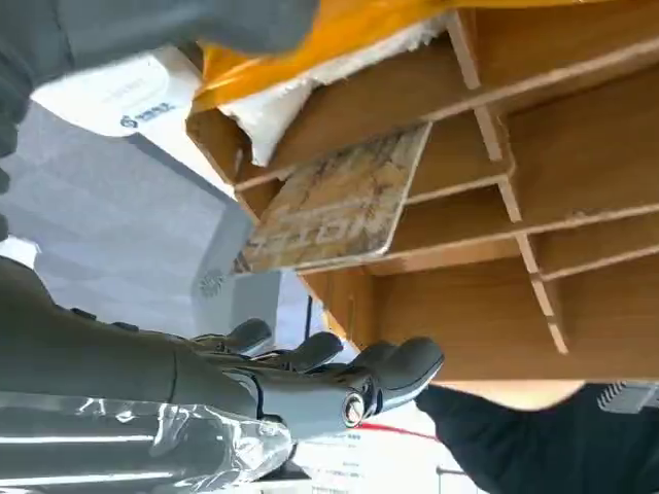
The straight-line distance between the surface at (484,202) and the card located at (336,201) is 70 millimeters.
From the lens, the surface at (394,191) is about 123 millimeters away.
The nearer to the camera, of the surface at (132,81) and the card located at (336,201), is the card located at (336,201).
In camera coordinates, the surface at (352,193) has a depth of 134 millimeters.
